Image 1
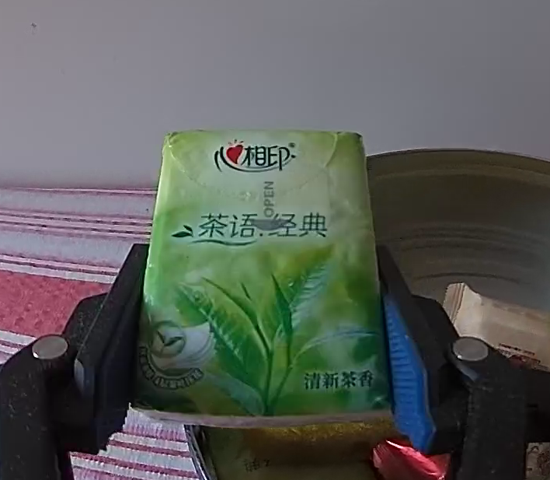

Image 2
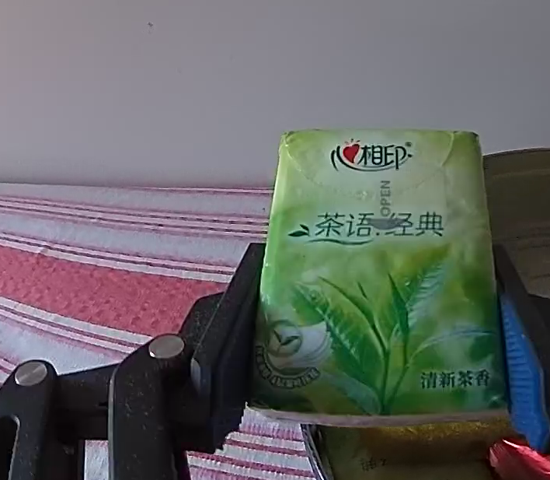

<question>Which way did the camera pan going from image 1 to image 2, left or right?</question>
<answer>left</answer>
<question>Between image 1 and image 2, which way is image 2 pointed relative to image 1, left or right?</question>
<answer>left</answer>
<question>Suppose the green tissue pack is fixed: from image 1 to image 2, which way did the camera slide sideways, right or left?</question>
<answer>left</answer>
